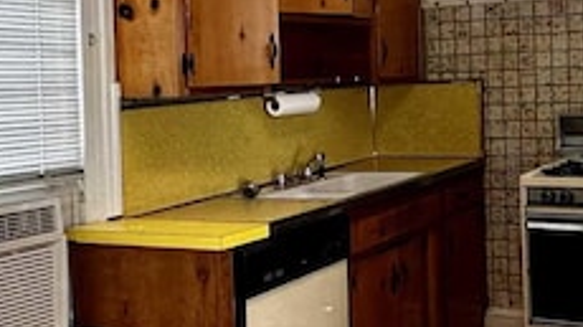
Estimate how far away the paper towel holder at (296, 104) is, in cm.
376.6
